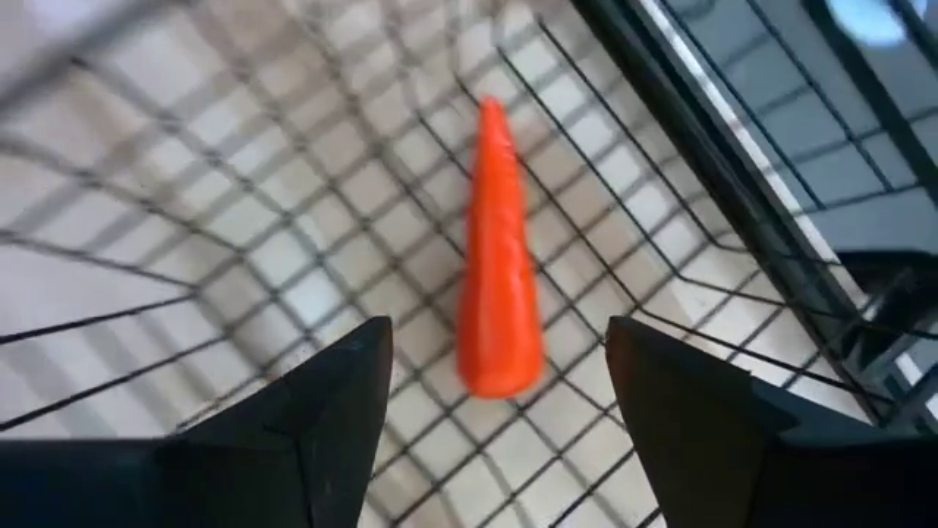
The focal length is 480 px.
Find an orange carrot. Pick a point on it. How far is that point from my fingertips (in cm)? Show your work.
Where the fingertips would meet: at (514, 343), depth ~ 10.9 cm
Orange carrot: at (496, 263), depth ~ 21.9 cm
Forward = object depth - fingertip depth = 21.9 - 10.9 = 11.0 cm
Right of the fingertips ~ 0.2 cm
Down from the fingertips ~ -1.8 cm
Total distance = sqrt(forward**2 + right**2 + down**2) = sqrt(11.0**2 + 0.2**2 + (-1.8)**2) = 11.1 cm
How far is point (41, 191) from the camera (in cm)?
22.4
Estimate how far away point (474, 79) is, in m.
0.255
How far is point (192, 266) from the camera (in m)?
0.232
